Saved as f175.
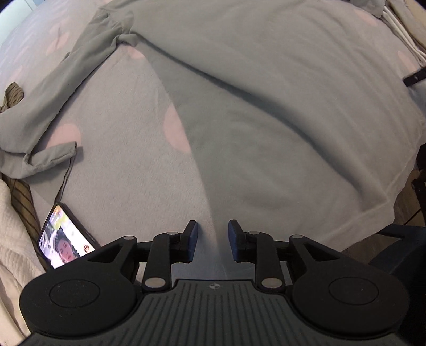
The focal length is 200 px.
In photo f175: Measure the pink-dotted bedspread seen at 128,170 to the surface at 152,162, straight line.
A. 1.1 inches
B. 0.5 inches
A
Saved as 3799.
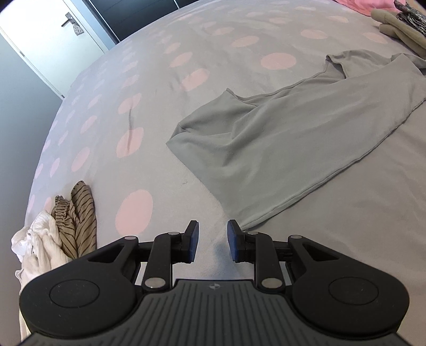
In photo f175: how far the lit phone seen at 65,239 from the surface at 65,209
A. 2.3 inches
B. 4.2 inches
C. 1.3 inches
C
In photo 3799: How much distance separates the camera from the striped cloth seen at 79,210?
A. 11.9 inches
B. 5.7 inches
A
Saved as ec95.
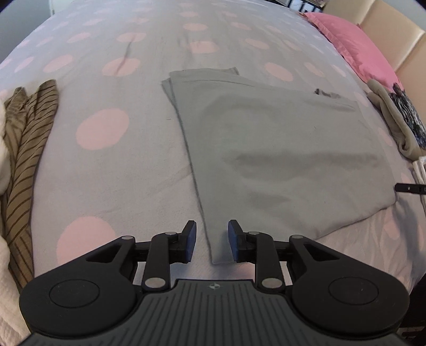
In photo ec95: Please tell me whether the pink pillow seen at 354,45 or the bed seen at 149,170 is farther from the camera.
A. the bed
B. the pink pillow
B
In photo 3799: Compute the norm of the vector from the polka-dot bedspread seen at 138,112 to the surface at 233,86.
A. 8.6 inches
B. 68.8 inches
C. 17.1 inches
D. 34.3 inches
A
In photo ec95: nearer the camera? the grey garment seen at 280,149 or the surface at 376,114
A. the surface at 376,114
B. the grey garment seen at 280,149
B
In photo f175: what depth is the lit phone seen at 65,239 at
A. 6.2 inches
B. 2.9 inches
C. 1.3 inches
A
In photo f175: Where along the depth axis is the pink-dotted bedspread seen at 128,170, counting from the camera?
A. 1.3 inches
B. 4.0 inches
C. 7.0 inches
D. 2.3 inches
C
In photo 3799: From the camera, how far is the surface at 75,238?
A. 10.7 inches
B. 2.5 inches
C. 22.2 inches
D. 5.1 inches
A
